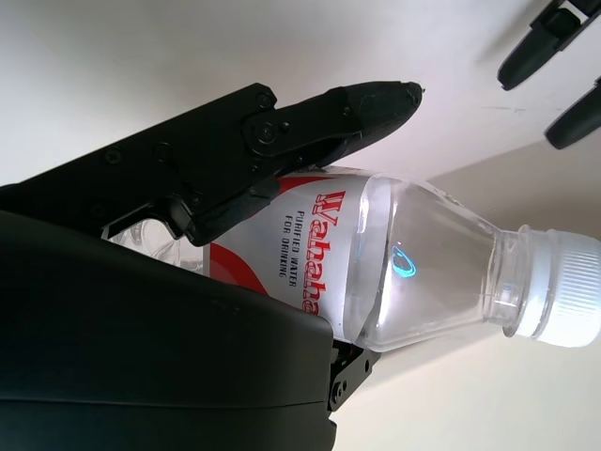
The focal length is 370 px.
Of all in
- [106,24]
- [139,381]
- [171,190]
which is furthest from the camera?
[106,24]

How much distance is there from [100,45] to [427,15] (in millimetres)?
194

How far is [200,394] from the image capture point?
62 millimetres

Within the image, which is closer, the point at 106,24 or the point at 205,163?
the point at 205,163

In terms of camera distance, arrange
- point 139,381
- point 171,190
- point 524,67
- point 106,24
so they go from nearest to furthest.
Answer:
point 139,381 → point 171,190 → point 106,24 → point 524,67

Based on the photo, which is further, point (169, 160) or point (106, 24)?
point (106, 24)

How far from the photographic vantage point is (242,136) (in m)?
0.083

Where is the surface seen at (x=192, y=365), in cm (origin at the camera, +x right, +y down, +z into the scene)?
(-1.9, 2.3, 6.1)

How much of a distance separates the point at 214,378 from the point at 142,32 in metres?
0.194

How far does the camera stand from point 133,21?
7.33 inches

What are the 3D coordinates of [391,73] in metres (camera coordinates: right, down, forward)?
(0.062, -0.115, 0.277)

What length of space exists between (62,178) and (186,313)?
3.5cm

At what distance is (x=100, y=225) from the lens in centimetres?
7.0

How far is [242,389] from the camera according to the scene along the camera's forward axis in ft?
0.222

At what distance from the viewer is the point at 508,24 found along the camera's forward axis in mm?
270

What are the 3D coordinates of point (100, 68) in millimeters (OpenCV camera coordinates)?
(-113, -86, 199)

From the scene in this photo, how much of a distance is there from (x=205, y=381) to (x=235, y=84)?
0.688 feet

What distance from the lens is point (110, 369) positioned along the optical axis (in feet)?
0.172

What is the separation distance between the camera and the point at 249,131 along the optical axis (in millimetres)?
83

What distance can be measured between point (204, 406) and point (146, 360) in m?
0.014

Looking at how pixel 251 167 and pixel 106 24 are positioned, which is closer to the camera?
pixel 251 167

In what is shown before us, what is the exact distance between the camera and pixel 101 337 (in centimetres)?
5.2
